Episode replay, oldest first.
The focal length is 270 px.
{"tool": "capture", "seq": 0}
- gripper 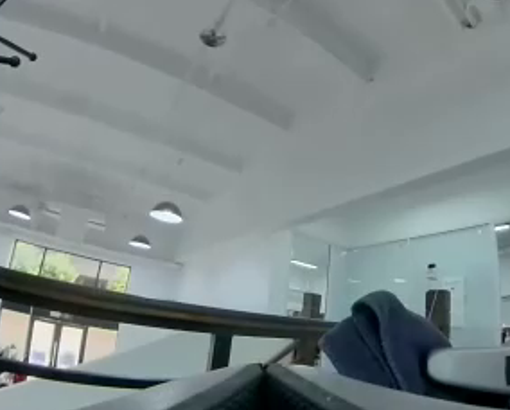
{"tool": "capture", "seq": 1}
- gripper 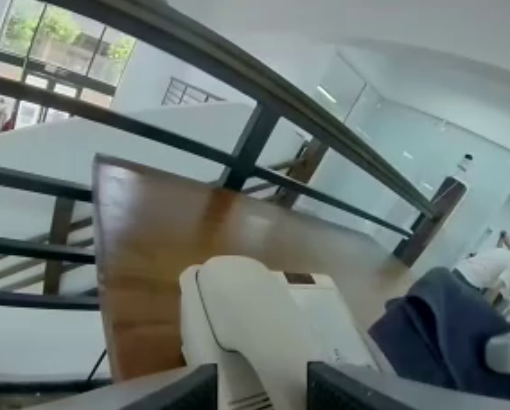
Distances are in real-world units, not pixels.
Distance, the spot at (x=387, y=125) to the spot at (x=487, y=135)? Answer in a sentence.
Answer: Taking depth into account, the spot at (x=387, y=125) and the spot at (x=487, y=135) are 195 centimetres apart.
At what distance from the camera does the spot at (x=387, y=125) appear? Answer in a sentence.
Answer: The photo places the spot at (x=387, y=125) at a depth of 523 centimetres.
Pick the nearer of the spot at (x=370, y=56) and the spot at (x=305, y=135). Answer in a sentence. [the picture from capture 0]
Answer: Out of the spot at (x=370, y=56) and the spot at (x=305, y=135), closest to the camera is the spot at (x=370, y=56).
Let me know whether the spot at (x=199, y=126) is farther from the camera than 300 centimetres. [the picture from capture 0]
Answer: Yes.
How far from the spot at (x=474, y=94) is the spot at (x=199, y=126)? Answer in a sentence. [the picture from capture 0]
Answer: The 3D distance between the spot at (x=199, y=126) and the spot at (x=474, y=94) comes to 444 centimetres.
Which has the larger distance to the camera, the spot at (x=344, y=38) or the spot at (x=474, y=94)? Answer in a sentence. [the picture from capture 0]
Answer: From the camera's viewpoint, the farther of the spot at (x=344, y=38) and the spot at (x=474, y=94) is the spot at (x=344, y=38).
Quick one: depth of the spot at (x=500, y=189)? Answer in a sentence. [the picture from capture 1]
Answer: Judging by eye, the spot at (x=500, y=189) is 366 centimetres from the camera.
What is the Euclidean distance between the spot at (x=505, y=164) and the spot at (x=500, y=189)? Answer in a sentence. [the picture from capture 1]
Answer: As the crow flies, the spot at (x=505, y=164) to the spot at (x=500, y=189) is 45 centimetres.
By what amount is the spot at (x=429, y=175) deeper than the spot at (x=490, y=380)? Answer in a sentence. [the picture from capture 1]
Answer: Measured from the camera, the spot at (x=429, y=175) sits behind the spot at (x=490, y=380) by 439 centimetres.
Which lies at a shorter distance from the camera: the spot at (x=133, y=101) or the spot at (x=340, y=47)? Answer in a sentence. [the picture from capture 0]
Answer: Between the spot at (x=133, y=101) and the spot at (x=340, y=47), the one closer to the camera is the spot at (x=340, y=47).
